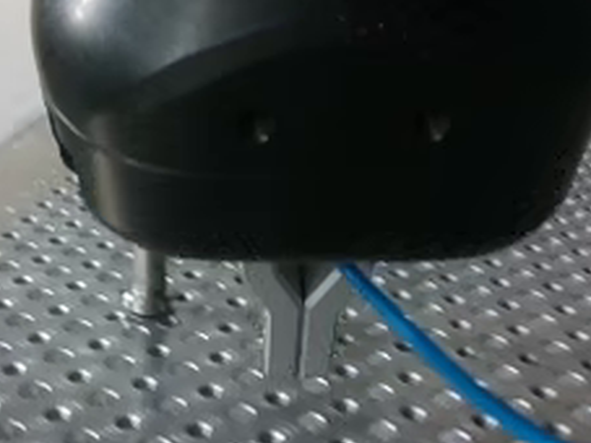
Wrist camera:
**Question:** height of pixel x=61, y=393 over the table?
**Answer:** It's 0.0 in up.

